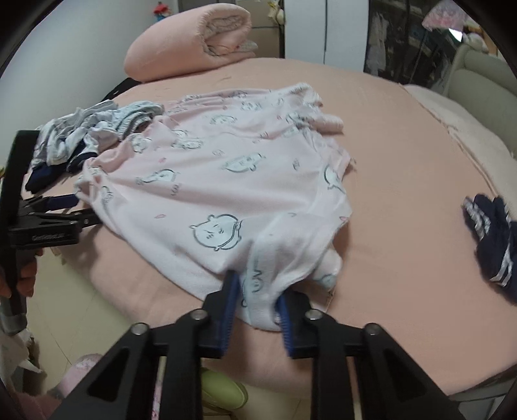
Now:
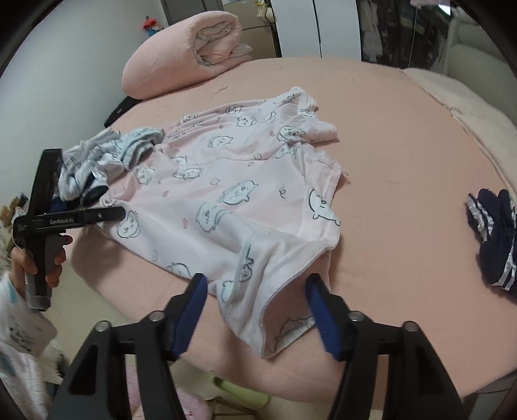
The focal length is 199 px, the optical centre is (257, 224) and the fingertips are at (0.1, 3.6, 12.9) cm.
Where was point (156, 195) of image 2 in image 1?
[151, 161]
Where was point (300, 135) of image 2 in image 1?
[308, 121]
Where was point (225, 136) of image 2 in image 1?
[228, 116]
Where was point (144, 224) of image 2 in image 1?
[135, 189]
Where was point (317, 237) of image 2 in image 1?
[332, 207]
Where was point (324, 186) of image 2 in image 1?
[334, 167]
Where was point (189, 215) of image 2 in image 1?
[188, 180]
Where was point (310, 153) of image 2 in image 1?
[318, 138]
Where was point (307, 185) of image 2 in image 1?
[322, 160]
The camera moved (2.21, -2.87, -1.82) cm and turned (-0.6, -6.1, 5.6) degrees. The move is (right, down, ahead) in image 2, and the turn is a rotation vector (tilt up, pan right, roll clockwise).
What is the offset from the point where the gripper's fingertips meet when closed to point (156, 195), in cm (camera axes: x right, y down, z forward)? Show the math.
Match in image 1: (151, 161)
Lens distortion: too large to triangulate
Estimated depth ≈ 25.0 cm
Right of the camera ≈ -14.0 cm
Down from the camera ≈ -4.1 cm
From the fingertips = (right, down, depth) - fingertips = (-14.0, -4.1, 25.0) - (0.1, 3.6, 12.9) = (-14.1, -7.7, 12.1) cm
Is that point where the fingertips would close? no
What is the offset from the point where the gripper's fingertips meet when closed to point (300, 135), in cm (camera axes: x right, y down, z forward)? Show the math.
Match in image 1: (308, 121)
Lens distortion: too large to triangulate
Estimated depth ≈ 25.1 cm
Right of the camera ≈ 5.9 cm
Down from the camera ≈ -12.2 cm
From the fingertips = (right, down, depth) - fingertips = (5.9, -12.2, 25.1) - (0.1, 3.6, 12.9) = (5.8, -15.8, 12.2) cm
Is that point where the fingertips would close? no
